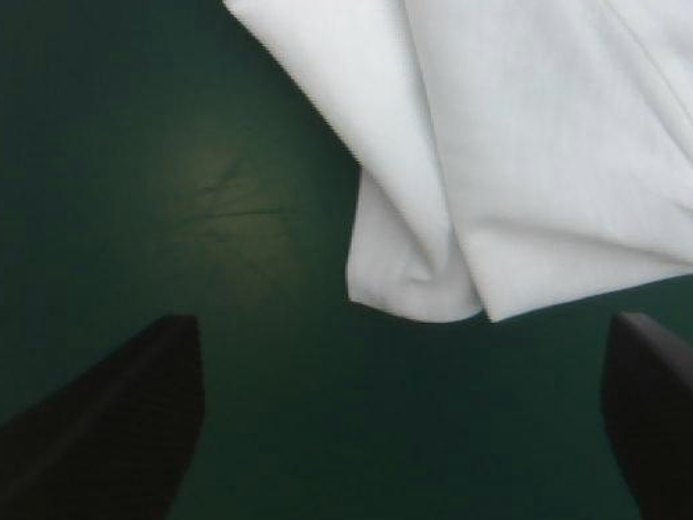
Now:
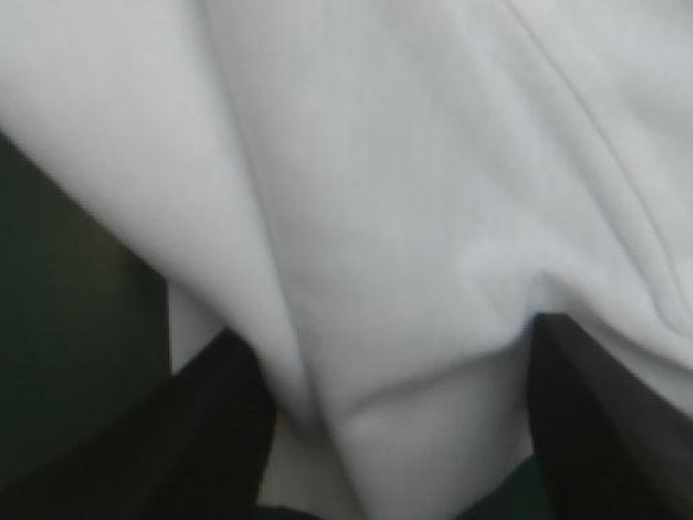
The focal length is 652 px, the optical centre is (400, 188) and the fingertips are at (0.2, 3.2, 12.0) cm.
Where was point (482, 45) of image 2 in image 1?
[574, 9]
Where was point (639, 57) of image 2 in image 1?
[678, 13]
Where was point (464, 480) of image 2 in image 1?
[547, 286]
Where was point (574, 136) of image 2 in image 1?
[634, 65]
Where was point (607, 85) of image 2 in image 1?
[657, 31]
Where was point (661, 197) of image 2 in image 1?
out of view
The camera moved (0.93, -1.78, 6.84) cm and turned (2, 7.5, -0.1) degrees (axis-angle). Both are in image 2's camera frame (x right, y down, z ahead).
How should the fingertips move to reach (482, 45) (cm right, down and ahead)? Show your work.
In image 1: (574, 9)
Lens distortion: small
With the camera's turn undone = (574, 9) rotated by (-2, -7.5, 0.1) degrees = (484, 38)
Disparity in y = 38 - 45 = -7 px, too small to triangulate
Depth by eye ≈ 10.8 cm
Right of the camera = (x - centre x) * depth / focal length = (482 - 400) * 10.8 / 652 = 1.4 cm
Down from the camera = (y - centre y) * depth / focal length = (45 - 188) * 10.8 / 652 = -2.4 cm
Offset = (right, down, depth) - fingertips = (1.4, -2.4, 10.8) - (0.2, 3.2, 12.0) = (1.2, -5.6, -1.2) cm
Would closing now pinch that exact spot? no
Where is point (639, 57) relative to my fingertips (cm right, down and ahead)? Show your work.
In image 1: (678, 13)
Lens distortion: small
With the camera's turn undone = (678, 13) rotated by (-2, -7.5, 0.1) degrees = (580, 45)
Disparity in x = 580 - 639 = -59 px
Pixels from centre = 580 - 400 = 180 px
Depth = (focal length * move right - pixels from centre * move ahead) / disparity = (652 * 0.93 - 180 * 6.84) / (-59) = (606.36 - 1231.2) / (-59) = -624.84 / (-59) = 10.6 cm
Right of the camera = (x - centre x) * depth / focal length = (639 - 400) * 10.6 / 652 = 3.9 cm
Down from the camera = (y - centre y) * depth / focal length = (57 - 188) * 10.6 / 652 = -2.1 cm
Offset = (right, down, depth) - fingertips = (3.9, -2.1, 10.6) - (0.2, 3.2, 12.0) = (3.7, -5.3, -1.4) cm
Would closing now pinch that exact spot? no
